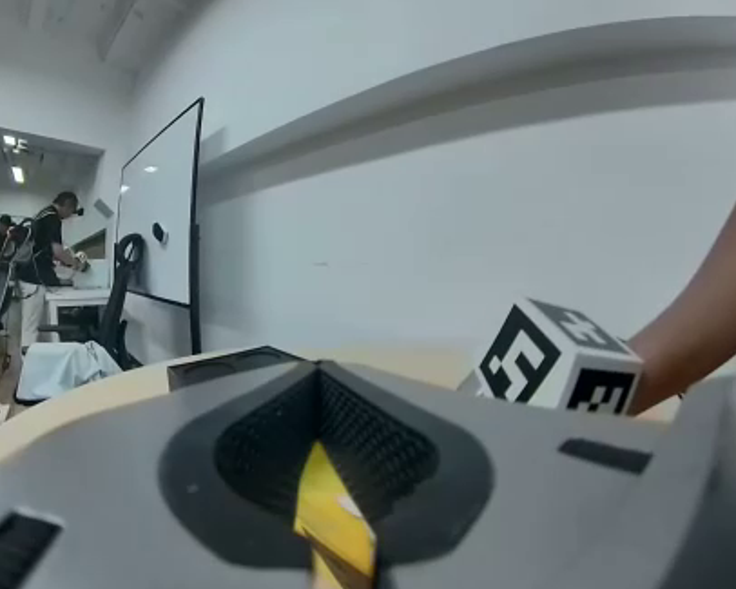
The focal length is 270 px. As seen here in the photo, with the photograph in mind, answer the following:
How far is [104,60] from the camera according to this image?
125.6 centimetres

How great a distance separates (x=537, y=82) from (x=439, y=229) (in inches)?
20.21

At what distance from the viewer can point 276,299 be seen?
3.637 feet

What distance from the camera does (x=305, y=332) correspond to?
105.5 centimetres

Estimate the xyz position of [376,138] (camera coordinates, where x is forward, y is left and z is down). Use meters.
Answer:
(0.821, -0.043, -0.515)

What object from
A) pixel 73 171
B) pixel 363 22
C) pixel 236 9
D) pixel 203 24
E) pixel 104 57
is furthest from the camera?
pixel 73 171

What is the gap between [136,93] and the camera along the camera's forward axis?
1.593 meters

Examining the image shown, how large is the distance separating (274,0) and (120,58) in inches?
90.39

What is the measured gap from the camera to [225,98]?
3.077 feet

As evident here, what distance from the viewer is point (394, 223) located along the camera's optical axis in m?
0.842

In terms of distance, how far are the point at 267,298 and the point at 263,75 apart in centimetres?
96.0

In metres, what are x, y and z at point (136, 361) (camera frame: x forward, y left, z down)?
(1.992, 2.044, 0.732)

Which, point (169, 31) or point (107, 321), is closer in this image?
point (107, 321)

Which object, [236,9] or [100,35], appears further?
[100,35]

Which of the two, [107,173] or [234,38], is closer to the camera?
[234,38]

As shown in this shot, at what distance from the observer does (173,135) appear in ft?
3.097

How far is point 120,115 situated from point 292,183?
2568 mm

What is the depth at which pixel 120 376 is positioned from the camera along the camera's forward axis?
46.3cm

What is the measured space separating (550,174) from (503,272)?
28.5cm

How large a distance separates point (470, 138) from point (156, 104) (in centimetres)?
221.2

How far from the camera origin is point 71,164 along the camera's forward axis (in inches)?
101.63

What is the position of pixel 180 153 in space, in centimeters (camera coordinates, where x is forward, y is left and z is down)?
(91.0, 82.1, -60.2)

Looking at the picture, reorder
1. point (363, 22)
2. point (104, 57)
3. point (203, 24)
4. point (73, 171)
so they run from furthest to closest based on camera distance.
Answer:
point (73, 171) > point (104, 57) > point (203, 24) > point (363, 22)
